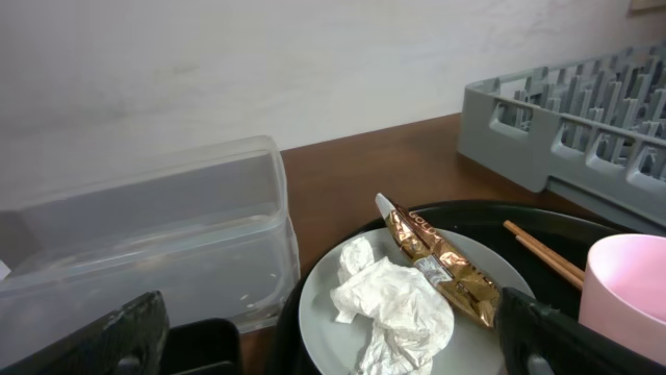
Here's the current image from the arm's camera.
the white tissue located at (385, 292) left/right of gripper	right
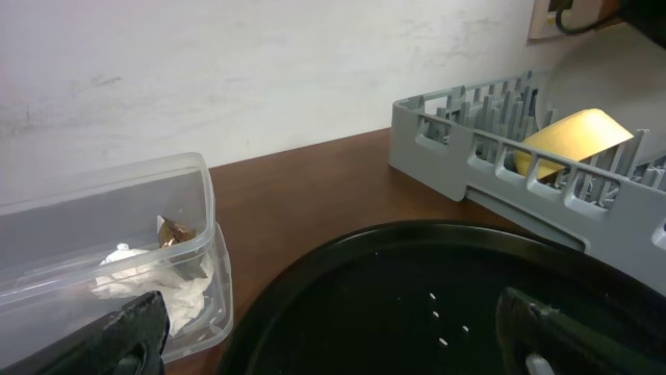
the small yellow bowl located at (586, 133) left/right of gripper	right
